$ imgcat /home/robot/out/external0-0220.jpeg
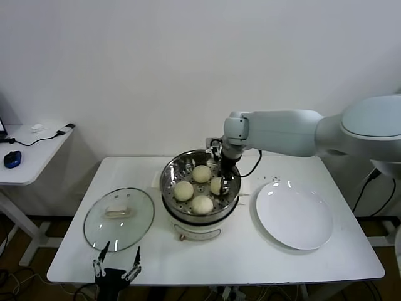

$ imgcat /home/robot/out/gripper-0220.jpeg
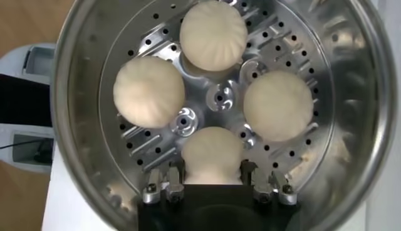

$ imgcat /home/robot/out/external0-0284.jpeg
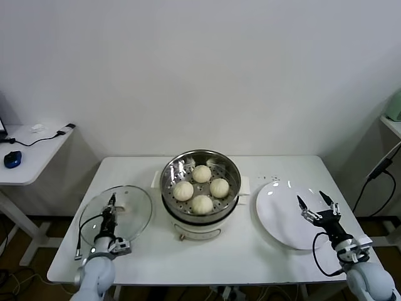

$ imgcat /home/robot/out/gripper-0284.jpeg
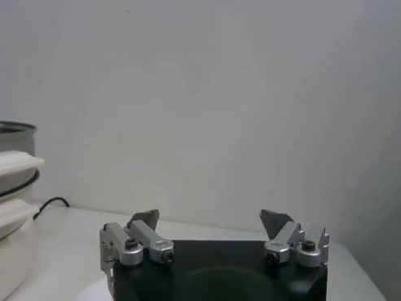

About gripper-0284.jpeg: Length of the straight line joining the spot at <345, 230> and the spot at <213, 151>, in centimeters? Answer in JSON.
{"result_cm": 33.2}
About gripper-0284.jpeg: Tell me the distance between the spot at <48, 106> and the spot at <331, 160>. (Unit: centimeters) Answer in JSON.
{"result_cm": 65.1}
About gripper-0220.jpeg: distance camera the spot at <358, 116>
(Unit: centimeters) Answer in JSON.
{"result_cm": 19.8}
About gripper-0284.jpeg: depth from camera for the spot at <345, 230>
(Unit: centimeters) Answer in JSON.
{"result_cm": 57.6}
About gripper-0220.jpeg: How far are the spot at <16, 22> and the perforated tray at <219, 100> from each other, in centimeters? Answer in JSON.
{"result_cm": 145.2}
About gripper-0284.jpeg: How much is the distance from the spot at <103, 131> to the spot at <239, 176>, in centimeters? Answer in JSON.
{"result_cm": 32.3}
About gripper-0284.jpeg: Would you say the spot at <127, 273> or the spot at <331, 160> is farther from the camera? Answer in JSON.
{"result": "spot at <331, 160>"}
